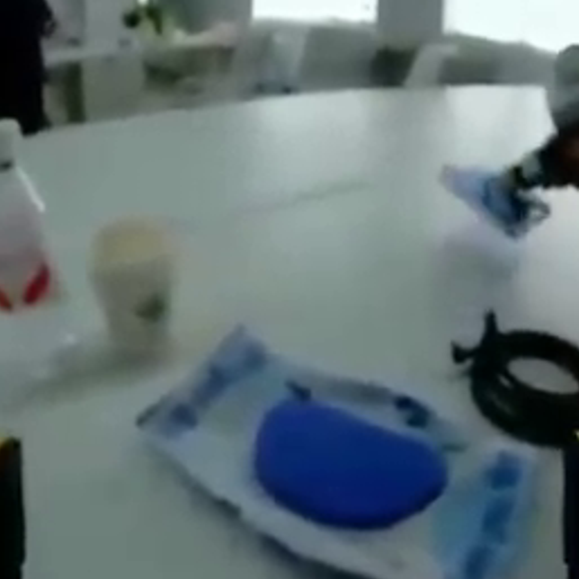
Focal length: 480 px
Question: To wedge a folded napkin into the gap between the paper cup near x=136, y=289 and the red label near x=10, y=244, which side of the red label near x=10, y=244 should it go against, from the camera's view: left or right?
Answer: right

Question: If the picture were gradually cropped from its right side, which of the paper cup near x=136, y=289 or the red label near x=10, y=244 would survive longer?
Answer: the red label

